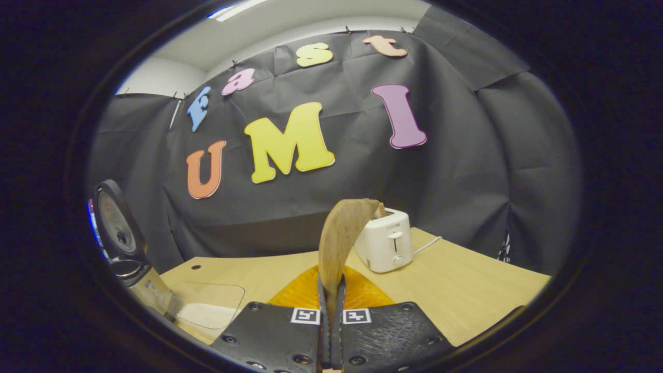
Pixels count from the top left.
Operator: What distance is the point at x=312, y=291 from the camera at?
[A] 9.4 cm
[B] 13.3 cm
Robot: A
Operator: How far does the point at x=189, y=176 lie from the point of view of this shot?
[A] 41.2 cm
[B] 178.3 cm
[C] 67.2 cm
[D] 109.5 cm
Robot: C
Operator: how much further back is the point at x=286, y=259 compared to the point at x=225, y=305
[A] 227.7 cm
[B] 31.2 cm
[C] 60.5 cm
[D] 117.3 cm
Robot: B
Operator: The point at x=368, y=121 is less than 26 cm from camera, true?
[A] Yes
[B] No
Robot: B
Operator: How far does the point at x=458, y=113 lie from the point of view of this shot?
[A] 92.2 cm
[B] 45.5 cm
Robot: B
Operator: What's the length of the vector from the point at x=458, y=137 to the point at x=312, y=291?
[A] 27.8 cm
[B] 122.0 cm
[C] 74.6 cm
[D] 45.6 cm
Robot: C
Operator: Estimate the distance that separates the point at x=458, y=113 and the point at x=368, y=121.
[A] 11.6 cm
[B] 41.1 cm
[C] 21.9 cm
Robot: B
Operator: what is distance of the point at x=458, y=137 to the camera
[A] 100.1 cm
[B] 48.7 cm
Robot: B
